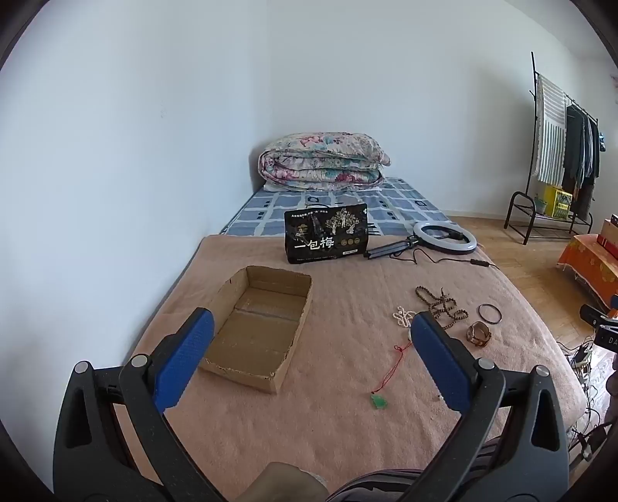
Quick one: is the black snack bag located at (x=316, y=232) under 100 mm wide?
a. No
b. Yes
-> a
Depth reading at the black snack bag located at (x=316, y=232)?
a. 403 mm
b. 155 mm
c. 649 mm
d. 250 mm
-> c
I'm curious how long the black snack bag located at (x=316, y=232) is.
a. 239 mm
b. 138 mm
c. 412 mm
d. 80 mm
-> a
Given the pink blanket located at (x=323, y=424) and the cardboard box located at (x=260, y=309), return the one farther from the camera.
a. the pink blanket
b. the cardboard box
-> b
